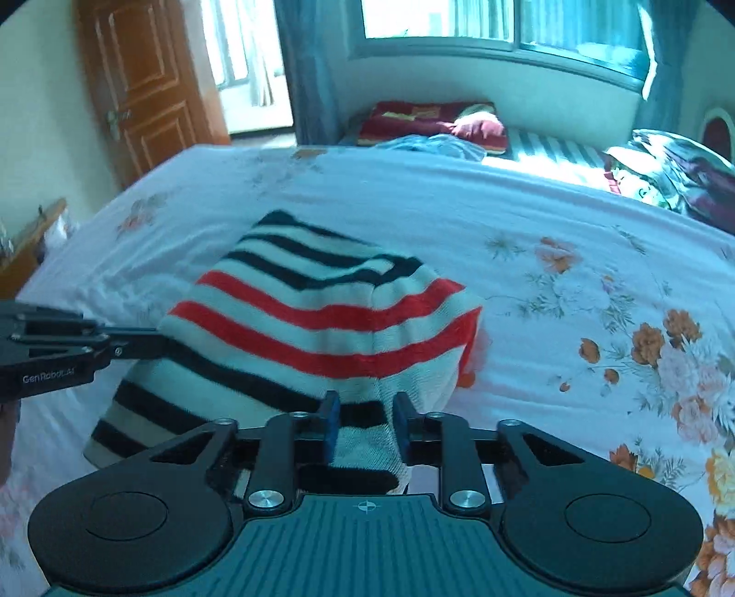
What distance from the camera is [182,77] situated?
1619 millimetres

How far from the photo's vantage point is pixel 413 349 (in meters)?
0.21

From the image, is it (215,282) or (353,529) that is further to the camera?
(215,282)

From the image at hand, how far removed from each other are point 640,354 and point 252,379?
1.040 ft

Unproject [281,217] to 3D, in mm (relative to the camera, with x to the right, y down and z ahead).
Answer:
(-91, -105, 343)

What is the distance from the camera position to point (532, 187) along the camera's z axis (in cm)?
42.4

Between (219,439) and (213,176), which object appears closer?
(219,439)

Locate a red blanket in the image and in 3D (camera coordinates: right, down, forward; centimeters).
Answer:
(427, 122), at (25.1, -83.1, 127.6)

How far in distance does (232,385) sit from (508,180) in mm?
442

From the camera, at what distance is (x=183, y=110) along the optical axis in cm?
175.4

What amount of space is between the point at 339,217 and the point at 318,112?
1.59 meters

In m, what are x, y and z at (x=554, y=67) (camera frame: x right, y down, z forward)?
(0.938, -1.262, 1.192)

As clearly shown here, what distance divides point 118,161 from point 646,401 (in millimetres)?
2415

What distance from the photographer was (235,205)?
437mm

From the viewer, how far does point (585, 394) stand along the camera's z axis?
0.22 meters

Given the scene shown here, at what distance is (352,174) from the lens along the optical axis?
47.2 centimetres

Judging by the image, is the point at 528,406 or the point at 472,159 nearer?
the point at 528,406

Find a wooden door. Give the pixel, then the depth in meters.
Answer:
[147,82], 1.406 meters

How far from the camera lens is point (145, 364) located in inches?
8.27
